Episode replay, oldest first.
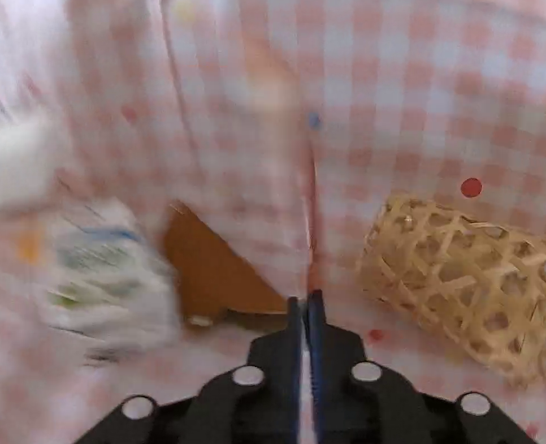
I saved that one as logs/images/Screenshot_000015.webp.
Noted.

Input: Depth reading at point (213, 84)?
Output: ~7.9 in.
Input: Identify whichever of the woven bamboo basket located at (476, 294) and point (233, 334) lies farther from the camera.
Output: Point (233, 334).
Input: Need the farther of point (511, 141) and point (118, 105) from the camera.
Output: Point (118, 105).
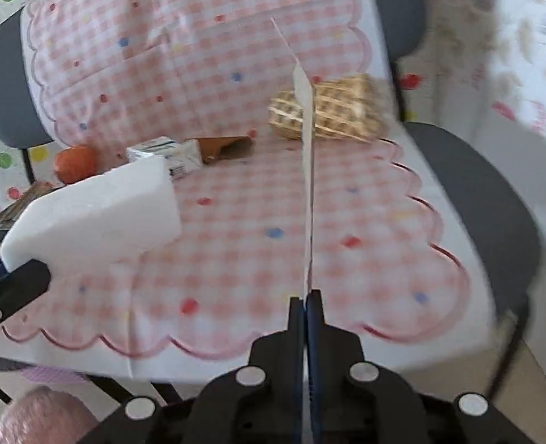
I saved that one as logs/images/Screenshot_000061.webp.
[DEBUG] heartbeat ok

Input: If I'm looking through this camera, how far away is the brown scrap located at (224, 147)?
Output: ~18.3 in.
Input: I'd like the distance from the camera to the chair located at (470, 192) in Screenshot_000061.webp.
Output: ~12.1 in.
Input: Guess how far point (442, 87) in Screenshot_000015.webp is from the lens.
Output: ~6.6 in.
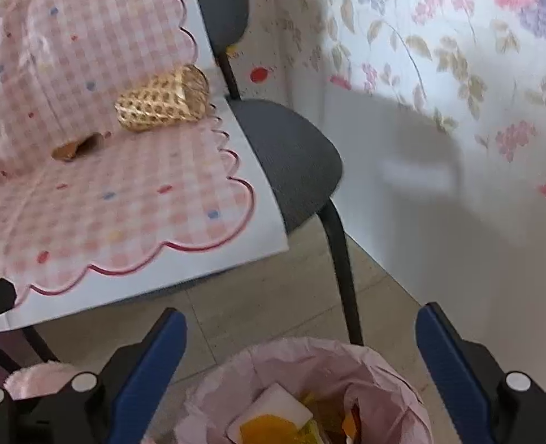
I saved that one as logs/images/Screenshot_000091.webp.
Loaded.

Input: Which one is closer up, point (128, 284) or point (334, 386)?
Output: Point (128, 284).
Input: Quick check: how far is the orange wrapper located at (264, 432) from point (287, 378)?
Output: ~3.2 in.
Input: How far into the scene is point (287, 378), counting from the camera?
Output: ~16.6 in.
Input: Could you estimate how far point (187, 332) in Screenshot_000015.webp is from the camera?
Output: ~7.8 in.
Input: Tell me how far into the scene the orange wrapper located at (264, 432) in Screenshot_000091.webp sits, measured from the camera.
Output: ~15.4 in.
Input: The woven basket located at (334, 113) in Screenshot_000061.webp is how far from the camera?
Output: ~16.0 in.
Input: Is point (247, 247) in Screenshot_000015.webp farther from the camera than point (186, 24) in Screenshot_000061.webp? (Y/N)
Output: N.
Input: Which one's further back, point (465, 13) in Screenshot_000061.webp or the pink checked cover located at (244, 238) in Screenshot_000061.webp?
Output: Point (465, 13) in Screenshot_000061.webp.
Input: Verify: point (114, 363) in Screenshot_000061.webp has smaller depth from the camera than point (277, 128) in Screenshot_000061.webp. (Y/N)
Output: Y.
